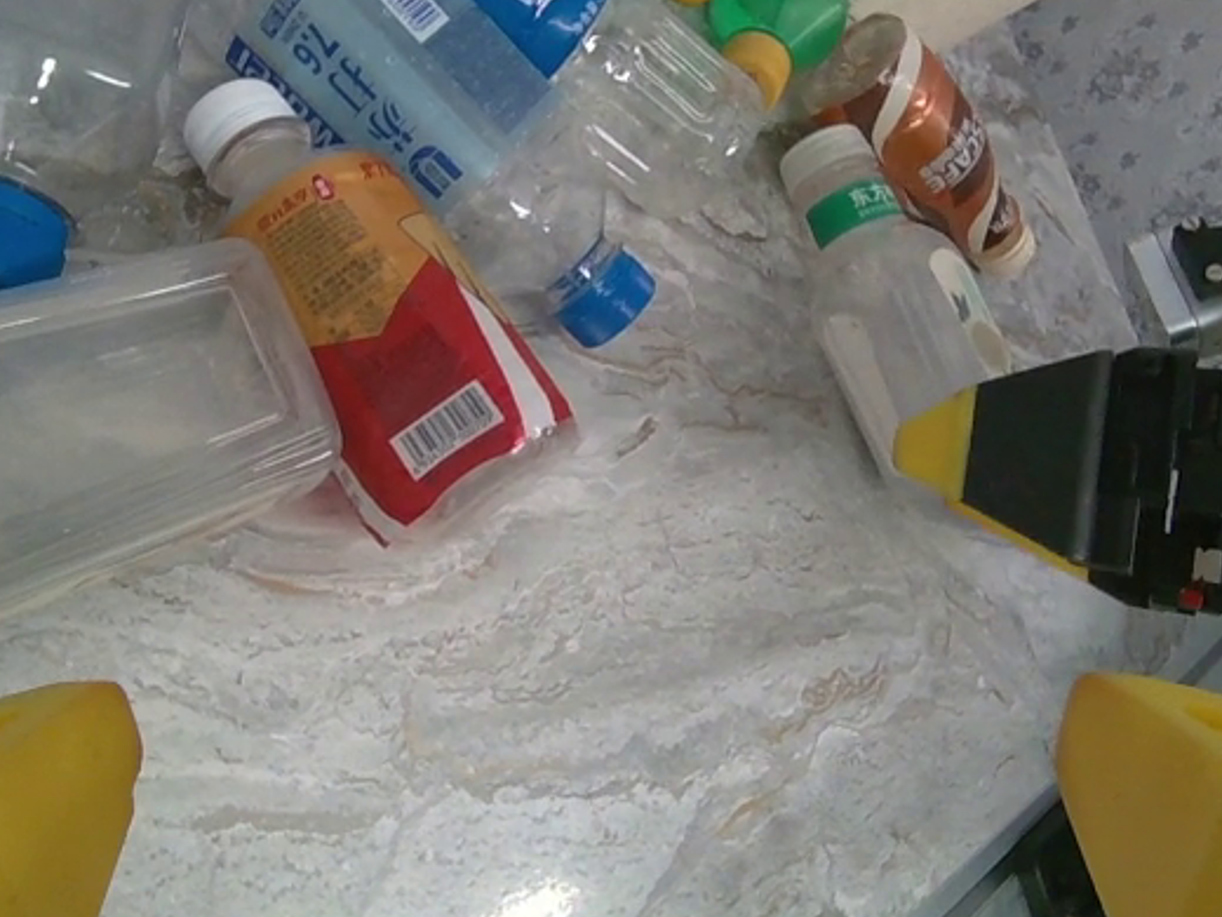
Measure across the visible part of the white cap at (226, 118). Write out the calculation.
True span ≈ 2.9 cm
Endpoints: (185, 144), (276, 89)
Span in the image = √((276 - 185)² + (144 - 89)²) = 106 px
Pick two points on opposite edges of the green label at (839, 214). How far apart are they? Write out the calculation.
True span ≈ 3.9 cm
Endpoints: (809, 227), (891, 192)
Span in the image = √((891 - 809)² + (227 - 192)²) = 89 px
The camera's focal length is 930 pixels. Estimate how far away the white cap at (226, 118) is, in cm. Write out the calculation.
Depth = focal length × true span / span in the image = 930 × 2.9 / 106 = 25.4 cm
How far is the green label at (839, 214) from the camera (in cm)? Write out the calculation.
Depth = focal length × true span / span in the image = 930 × 3.9 / 89 = 40.8 cm
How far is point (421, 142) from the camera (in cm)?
25.5
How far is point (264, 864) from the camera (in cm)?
22.0
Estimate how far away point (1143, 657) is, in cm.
49.7
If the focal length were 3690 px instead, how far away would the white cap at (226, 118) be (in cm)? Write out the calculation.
Depth = focal length × true span / span in the image = 3690 × 2.9 / 106 = 101.0 cm
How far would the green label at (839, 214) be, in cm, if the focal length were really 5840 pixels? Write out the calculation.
Depth = focal length × true span / span in the image = 5840 × 3.9 / 89 = 255.9 cm
